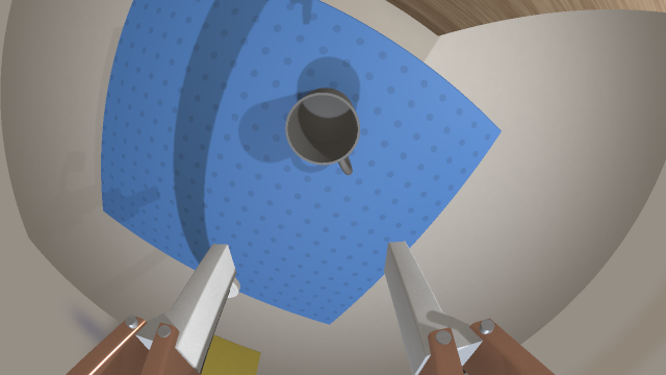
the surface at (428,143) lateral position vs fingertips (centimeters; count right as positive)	18
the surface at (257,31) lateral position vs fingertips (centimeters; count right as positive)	-9
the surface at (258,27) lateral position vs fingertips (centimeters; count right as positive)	-9
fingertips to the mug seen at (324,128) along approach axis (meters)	0.29
